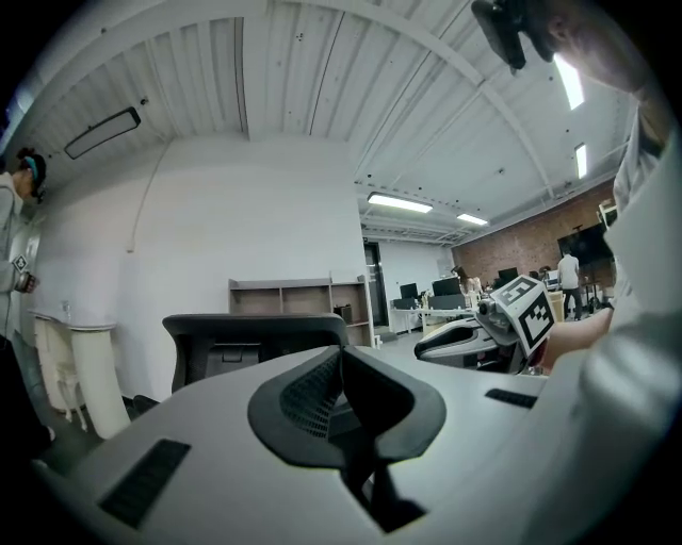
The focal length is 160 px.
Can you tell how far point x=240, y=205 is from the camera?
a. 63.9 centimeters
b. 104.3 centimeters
b
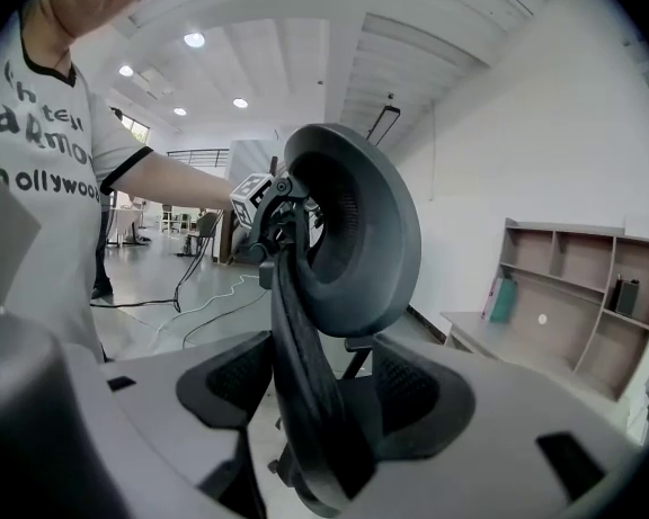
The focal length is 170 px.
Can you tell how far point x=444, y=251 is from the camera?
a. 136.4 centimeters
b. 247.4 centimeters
a
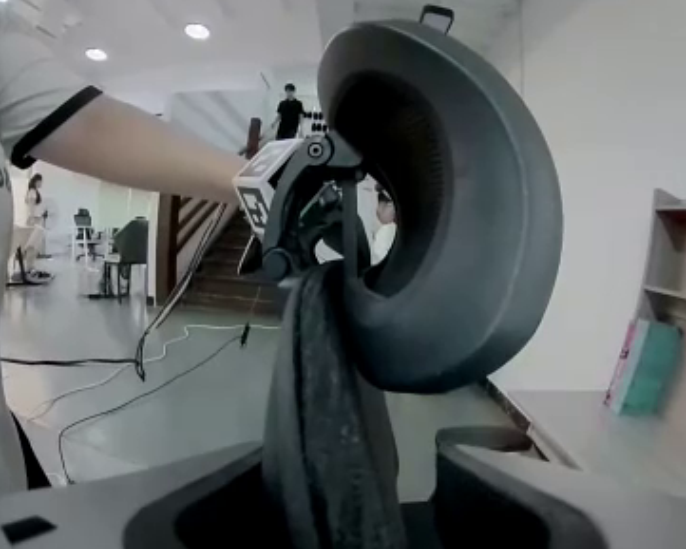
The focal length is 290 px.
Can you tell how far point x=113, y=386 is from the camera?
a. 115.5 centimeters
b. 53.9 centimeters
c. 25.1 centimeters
a
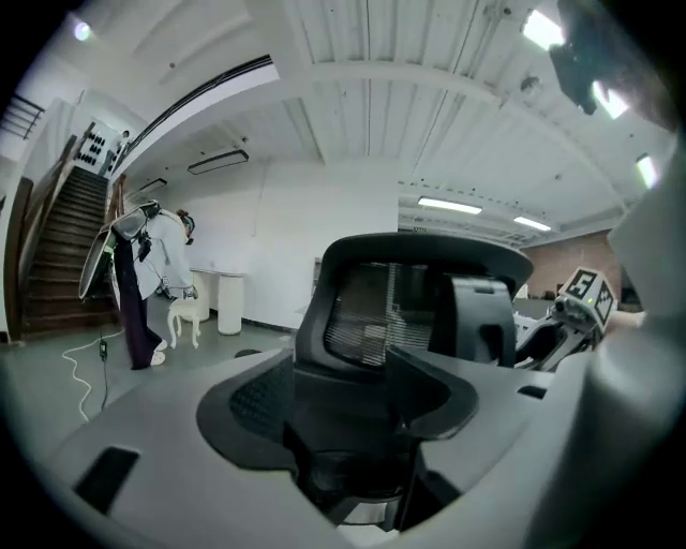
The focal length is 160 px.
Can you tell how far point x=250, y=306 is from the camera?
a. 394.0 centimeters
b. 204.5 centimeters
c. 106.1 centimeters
b
